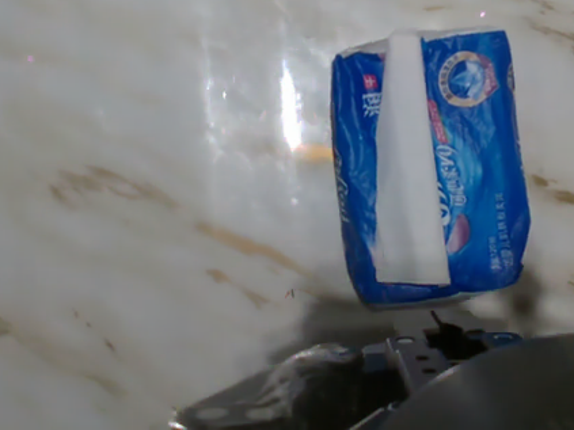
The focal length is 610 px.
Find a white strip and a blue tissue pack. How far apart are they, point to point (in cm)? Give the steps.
White strip: pixel (409, 254), depth ~ 32.9 cm
Blue tissue pack: pixel (470, 105), depth ~ 33.6 cm
Gap across the image ~ 8.8 cm
Depth gap = 33.6 - 32.9 = 0.7 cm
Distance = sqrt(gap across the image**2 + depth gap**2) = sqrt(8.8**2 + 0.7**2) = 8.8 cm
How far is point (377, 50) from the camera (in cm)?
34.1
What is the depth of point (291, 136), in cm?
37.6
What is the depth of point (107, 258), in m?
0.370
